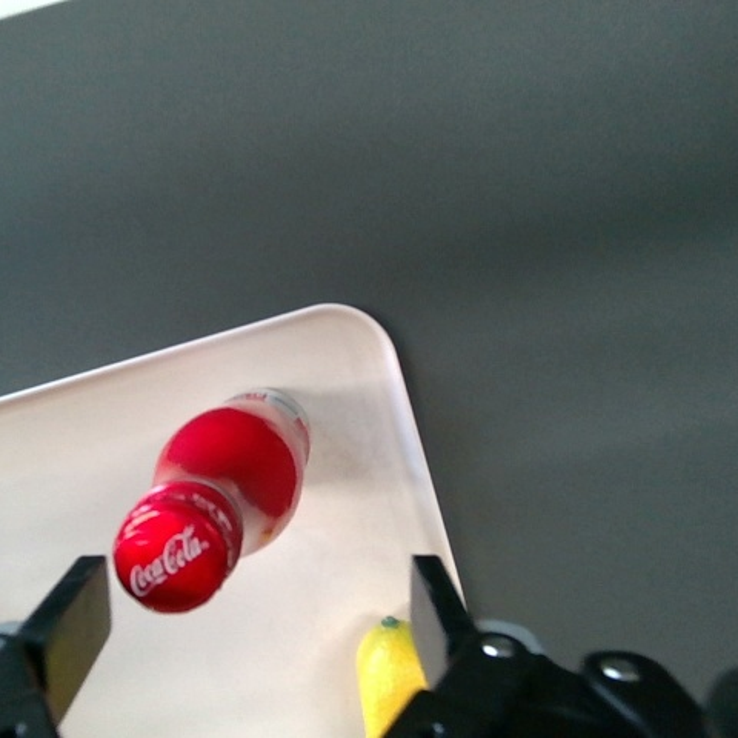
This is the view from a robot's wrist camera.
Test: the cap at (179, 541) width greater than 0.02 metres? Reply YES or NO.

YES

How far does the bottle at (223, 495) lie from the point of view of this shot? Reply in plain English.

Looks like 0.161 metres.

